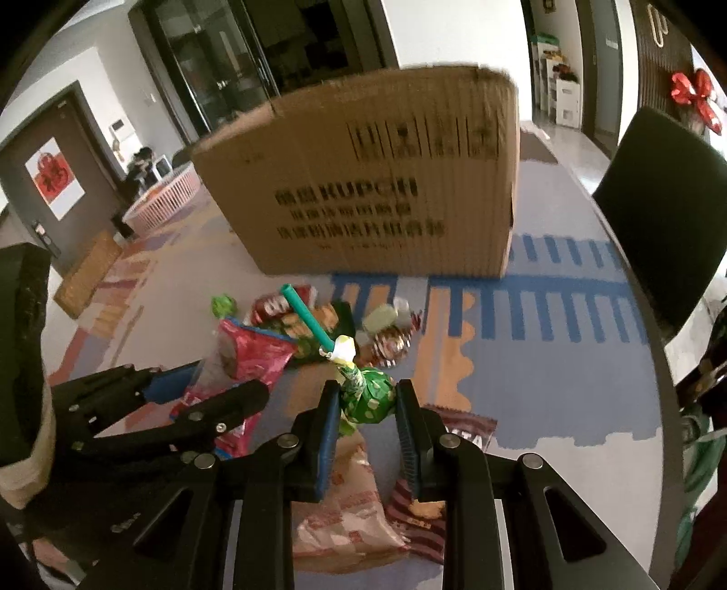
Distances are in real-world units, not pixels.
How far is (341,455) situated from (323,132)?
0.182 meters

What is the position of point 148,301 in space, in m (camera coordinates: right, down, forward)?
(-0.334, -0.018, 0.331)

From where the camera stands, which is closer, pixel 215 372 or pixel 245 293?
pixel 215 372

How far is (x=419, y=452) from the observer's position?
70 mm

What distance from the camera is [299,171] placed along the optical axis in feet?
0.531

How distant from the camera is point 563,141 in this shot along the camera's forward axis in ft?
6.050

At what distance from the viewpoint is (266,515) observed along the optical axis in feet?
0.149

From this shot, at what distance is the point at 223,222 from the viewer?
0.399m

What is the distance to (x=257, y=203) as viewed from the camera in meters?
0.193

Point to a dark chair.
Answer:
[664,213]

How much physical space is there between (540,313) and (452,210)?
0.330ft

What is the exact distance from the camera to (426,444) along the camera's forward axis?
73 millimetres

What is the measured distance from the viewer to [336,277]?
25.1cm

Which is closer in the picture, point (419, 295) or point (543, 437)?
point (543, 437)

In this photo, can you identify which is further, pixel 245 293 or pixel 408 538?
pixel 245 293

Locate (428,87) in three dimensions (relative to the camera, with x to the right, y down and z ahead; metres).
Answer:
(0.030, -0.109, 0.101)

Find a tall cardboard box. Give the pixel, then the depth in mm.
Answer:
[377,181], 158 mm

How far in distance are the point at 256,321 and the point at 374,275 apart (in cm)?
10.9

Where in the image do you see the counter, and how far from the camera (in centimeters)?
[568, 400], 13.9 centimeters

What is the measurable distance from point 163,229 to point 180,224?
0.083 metres
